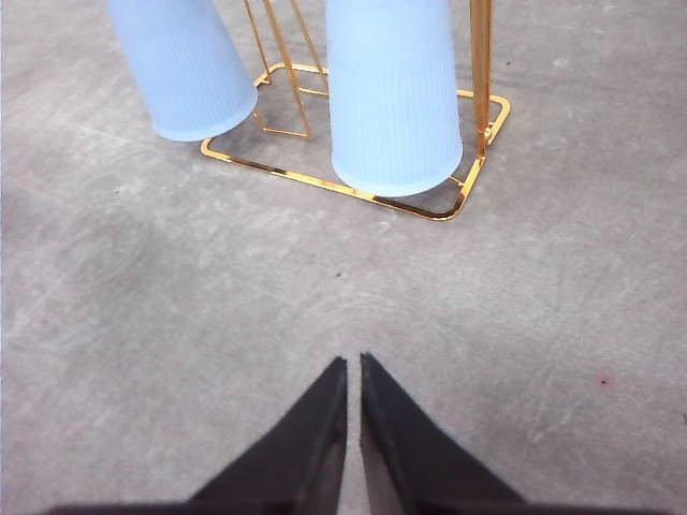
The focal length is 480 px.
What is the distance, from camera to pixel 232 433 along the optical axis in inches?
10.39

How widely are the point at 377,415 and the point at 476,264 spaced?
0.22 metres

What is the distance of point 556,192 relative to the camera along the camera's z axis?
32.0 centimetres

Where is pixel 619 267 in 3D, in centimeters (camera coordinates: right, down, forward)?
(15.3, 0.7, 28.0)

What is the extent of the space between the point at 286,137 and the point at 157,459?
257 mm

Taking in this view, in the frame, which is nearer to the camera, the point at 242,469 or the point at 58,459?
the point at 242,469

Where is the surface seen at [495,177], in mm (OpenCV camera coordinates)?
(99, -55, 337)

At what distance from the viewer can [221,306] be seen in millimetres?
315

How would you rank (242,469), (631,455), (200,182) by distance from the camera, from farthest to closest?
1. (200,182)
2. (631,455)
3. (242,469)

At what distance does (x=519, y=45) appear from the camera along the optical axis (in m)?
0.42

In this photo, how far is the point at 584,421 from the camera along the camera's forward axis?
0.24 metres

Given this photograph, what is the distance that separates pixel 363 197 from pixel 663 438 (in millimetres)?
222

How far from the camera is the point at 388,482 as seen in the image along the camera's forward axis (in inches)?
3.11

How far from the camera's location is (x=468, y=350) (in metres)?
0.27

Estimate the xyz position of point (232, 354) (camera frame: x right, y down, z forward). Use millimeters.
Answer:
(-72, 59, 293)

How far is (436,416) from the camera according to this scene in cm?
25.0

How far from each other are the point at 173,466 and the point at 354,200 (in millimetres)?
201

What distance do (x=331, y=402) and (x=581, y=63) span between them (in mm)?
393

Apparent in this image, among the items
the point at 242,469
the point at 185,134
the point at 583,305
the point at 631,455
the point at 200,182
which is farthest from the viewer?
the point at 200,182

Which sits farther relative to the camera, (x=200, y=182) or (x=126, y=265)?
(x=200, y=182)

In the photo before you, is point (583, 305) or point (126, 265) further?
point (126, 265)

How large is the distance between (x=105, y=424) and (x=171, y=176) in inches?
8.00

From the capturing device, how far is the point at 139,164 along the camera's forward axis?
419mm
